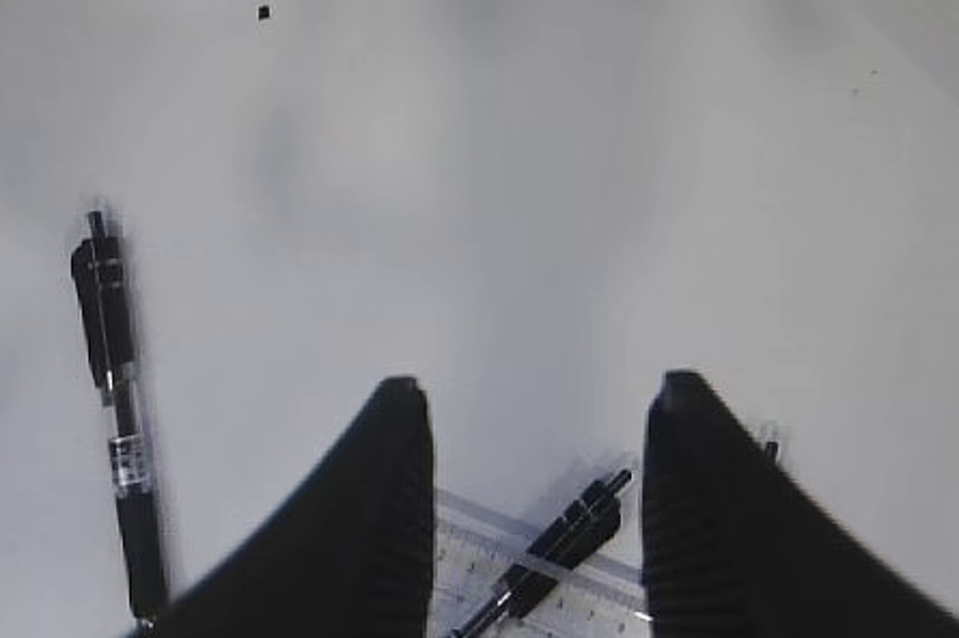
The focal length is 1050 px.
The approach depth from the fingertips to the ruler at pixel x=539, y=595 is about 15.0 centimeters.
Measured in the wrist cam image, the ruler at pixel x=539, y=595's vertical distance from the end effector's aim line is 18.3 centimeters down.
